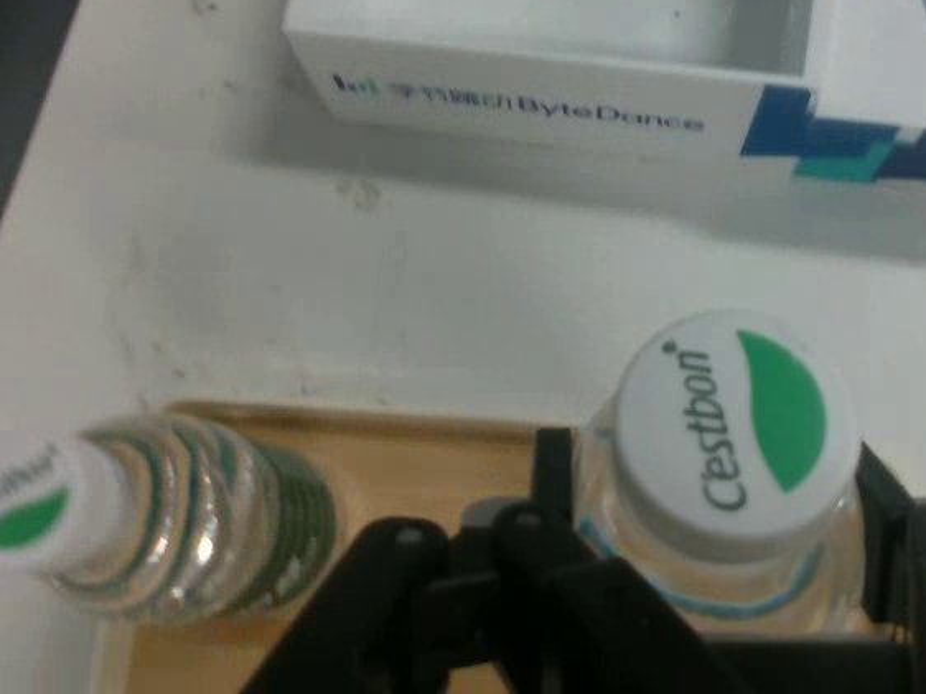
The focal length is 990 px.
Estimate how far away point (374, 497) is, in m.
0.404
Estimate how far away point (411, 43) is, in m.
0.370
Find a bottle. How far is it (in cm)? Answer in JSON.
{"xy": [155, 520], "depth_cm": 25.0}
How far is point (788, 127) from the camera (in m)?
0.386
